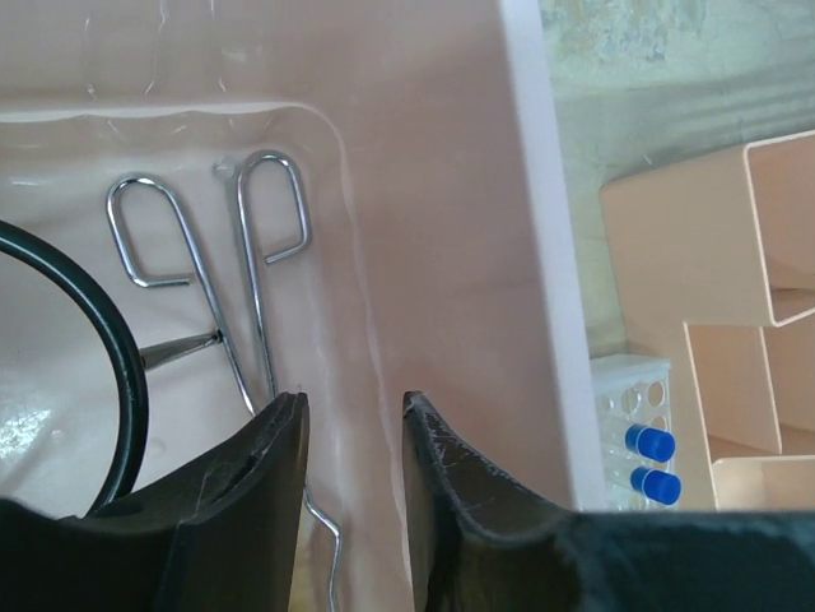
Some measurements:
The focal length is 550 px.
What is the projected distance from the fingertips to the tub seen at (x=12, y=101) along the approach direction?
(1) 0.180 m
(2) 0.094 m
2
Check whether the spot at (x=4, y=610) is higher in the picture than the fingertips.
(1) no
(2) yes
1
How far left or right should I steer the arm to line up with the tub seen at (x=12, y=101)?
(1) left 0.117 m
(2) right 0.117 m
1
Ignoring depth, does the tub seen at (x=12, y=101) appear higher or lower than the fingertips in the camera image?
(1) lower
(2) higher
2
